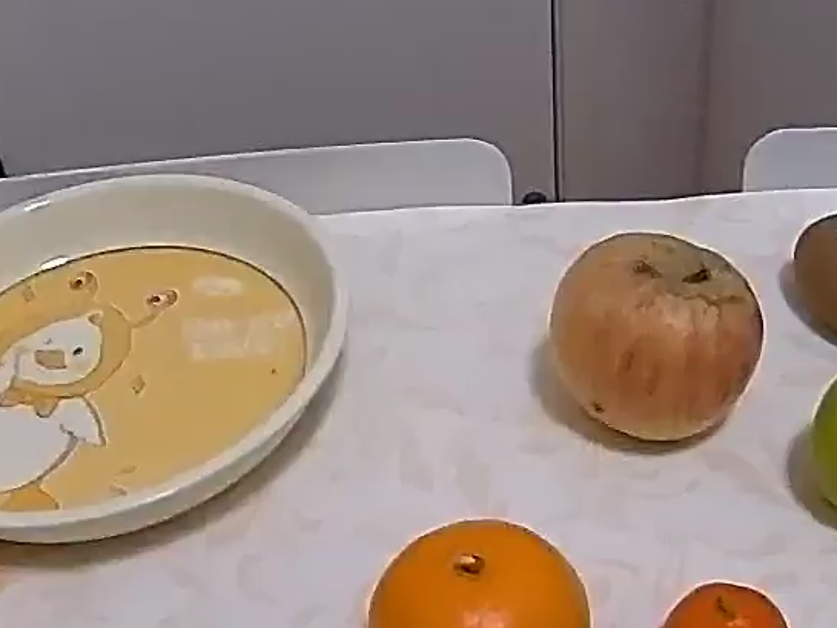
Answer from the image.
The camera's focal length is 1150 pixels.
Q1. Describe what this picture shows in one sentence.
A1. A round dish with a cartoon duck on its yellow base sits on a pale patterned tablecloth beside an apple, orange citrus fruits and other partly visible round items, with white chair backs behind the table.

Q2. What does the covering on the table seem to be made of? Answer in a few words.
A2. Patterned fabric or vinyl

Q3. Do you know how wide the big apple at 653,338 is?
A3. About 0.072 meters

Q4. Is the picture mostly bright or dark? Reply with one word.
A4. Bright

